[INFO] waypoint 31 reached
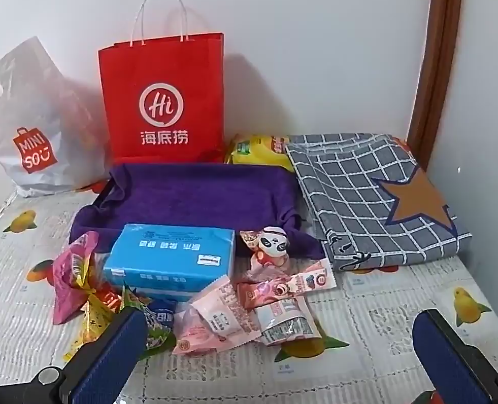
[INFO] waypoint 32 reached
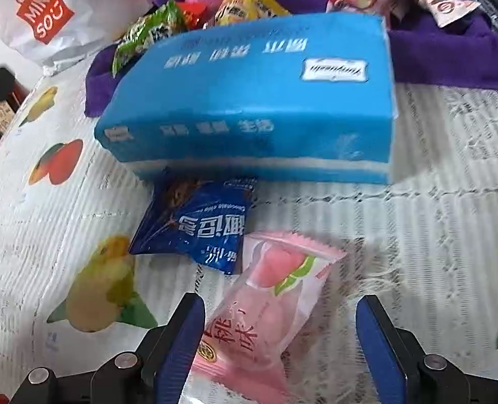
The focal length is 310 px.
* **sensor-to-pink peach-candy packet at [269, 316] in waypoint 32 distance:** 4 inches
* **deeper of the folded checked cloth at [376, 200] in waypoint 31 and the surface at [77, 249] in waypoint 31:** the folded checked cloth at [376, 200] in waypoint 31
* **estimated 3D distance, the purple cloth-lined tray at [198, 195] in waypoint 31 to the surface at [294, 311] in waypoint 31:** 12 inches
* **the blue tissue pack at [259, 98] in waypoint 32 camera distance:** 5 inches
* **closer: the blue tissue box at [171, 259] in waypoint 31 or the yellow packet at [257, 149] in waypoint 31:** the blue tissue box
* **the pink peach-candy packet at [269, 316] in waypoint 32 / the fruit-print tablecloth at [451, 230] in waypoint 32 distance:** 4 inches
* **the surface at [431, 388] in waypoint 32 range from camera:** 2 inches
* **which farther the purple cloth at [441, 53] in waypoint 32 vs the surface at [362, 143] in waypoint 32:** the purple cloth at [441, 53] in waypoint 32
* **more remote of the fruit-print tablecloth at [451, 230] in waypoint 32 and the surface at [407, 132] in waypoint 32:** the surface at [407, 132] in waypoint 32
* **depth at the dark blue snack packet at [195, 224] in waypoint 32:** 6 inches
